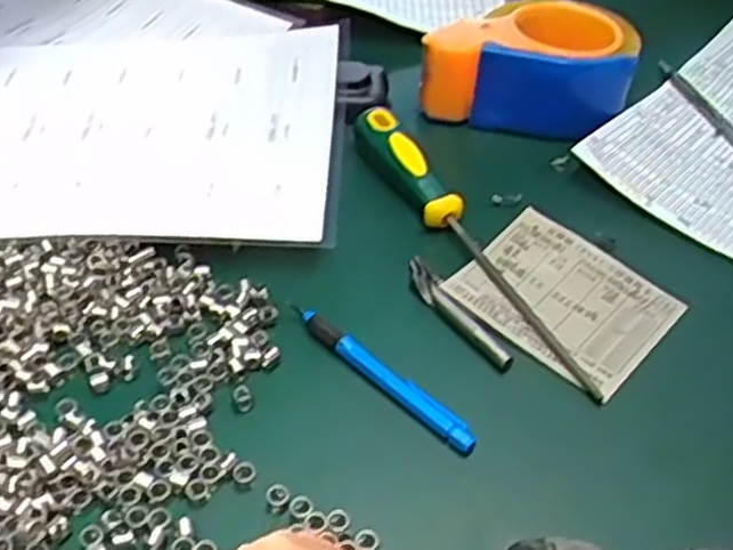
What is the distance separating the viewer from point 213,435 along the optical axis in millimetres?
441

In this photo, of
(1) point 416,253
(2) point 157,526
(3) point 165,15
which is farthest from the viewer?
(3) point 165,15

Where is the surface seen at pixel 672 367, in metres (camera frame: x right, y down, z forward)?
(0.161, 0.049, 0.468)

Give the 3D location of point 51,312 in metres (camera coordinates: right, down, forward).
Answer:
(-0.172, 0.020, 0.473)

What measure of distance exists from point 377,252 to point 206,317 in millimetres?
109

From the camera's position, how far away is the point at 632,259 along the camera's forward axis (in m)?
0.524

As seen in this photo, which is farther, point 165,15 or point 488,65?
point 165,15

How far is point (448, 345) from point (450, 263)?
0.208 feet

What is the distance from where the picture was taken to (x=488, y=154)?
62.0cm

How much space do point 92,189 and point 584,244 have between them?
0.994 ft

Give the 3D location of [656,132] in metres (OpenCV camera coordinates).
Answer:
(0.205, -0.100, 0.628)

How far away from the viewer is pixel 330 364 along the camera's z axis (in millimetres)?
470

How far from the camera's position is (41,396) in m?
0.444

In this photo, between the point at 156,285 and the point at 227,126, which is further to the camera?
the point at 227,126

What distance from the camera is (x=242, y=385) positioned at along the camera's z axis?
0.447 m

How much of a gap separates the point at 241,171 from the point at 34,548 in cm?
25.8

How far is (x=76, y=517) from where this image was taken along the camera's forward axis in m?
0.396

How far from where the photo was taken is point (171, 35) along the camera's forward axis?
0.663 m

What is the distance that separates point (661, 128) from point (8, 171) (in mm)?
448

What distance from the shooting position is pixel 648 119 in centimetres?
62.9

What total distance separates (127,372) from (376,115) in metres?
0.245

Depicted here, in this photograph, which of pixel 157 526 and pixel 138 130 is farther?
pixel 138 130

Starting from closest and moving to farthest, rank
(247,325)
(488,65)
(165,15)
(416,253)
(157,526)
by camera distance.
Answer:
(157,526) → (247,325) → (416,253) → (488,65) → (165,15)
